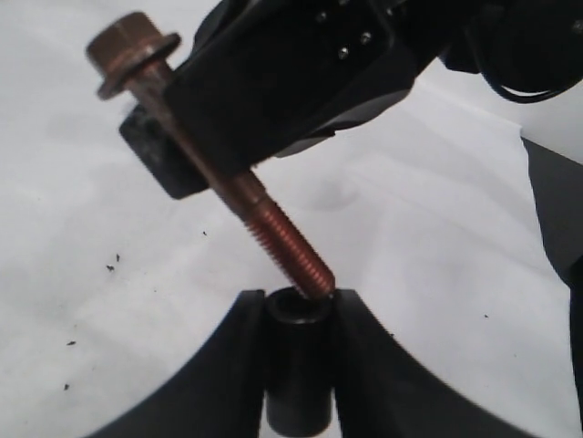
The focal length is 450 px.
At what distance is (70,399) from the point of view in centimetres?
20.0

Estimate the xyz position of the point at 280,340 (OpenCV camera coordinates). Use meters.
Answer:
(-0.003, 0.032, 0.101)

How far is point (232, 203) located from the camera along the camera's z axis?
101 millimetres

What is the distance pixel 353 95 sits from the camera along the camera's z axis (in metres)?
0.116

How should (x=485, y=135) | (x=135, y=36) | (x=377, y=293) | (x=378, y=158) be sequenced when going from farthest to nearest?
(x=485, y=135) > (x=378, y=158) > (x=377, y=293) > (x=135, y=36)

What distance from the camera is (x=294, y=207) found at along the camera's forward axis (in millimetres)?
352

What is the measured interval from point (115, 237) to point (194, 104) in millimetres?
199

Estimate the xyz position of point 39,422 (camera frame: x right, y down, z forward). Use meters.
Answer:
(-0.106, 0.093, 0.190)

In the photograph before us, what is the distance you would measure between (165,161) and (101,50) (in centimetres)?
2.8

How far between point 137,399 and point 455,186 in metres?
0.362

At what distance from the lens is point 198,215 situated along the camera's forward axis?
0.312 metres

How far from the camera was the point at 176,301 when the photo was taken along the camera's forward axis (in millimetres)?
255

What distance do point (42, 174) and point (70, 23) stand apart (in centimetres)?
24.3

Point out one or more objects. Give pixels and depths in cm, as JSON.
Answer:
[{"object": "sleeve", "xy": [299, 374], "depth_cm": 10.5}, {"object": "bolt", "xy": [290, 245], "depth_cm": 9.9}]

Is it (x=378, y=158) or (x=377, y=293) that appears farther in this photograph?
(x=378, y=158)

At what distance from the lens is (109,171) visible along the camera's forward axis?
318 mm

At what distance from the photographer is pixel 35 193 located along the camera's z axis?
282mm

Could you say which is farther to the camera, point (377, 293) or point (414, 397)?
point (377, 293)
